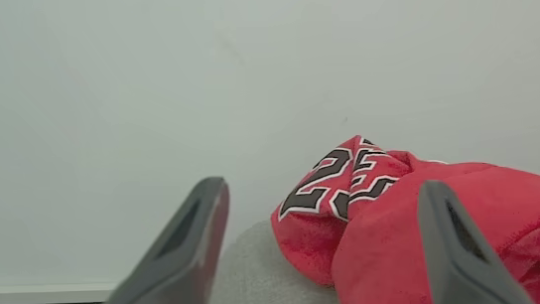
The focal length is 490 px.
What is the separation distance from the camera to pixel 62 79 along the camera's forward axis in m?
0.615

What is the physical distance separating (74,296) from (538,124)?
2.435 feet

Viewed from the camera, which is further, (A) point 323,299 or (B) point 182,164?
(B) point 182,164

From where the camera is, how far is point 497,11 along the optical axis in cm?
63.0

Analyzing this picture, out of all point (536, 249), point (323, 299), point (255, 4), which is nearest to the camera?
point (536, 249)

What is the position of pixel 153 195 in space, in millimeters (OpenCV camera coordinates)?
(-160, 60, 692)

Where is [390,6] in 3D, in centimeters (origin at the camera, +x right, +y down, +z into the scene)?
(15.4, -18.8, 61.5)

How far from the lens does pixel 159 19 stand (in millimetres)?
597

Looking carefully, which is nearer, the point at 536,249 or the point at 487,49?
the point at 536,249

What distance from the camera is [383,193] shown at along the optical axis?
32.8 centimetres

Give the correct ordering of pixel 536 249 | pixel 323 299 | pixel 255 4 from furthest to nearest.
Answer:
pixel 255 4, pixel 323 299, pixel 536 249

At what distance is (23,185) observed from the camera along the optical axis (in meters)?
0.666

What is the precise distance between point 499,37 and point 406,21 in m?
0.142

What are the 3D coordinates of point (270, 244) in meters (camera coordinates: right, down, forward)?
(0.000, 0.081, 0.425)

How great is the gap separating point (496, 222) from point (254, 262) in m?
0.232

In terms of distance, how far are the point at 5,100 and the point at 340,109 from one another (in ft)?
1.363

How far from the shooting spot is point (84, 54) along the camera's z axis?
606 mm

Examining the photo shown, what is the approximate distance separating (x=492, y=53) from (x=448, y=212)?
646 millimetres

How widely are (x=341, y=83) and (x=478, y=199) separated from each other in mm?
432

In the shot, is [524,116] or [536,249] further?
[524,116]

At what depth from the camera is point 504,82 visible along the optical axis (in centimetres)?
67.5

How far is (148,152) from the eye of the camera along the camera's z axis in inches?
26.23

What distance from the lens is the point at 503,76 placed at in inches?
26.42
